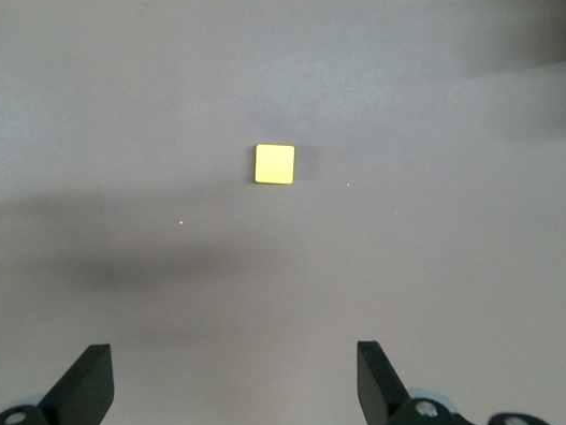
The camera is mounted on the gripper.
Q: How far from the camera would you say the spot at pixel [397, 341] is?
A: 64.7cm
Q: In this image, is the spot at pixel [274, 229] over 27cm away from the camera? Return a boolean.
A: true
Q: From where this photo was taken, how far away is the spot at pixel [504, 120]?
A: 58.8cm
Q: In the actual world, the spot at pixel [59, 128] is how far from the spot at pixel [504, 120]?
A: 62.2cm
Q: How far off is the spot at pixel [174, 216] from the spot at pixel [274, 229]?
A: 14.5cm
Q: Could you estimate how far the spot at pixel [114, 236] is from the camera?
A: 59.6cm
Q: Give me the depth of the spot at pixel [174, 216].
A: 59.4cm
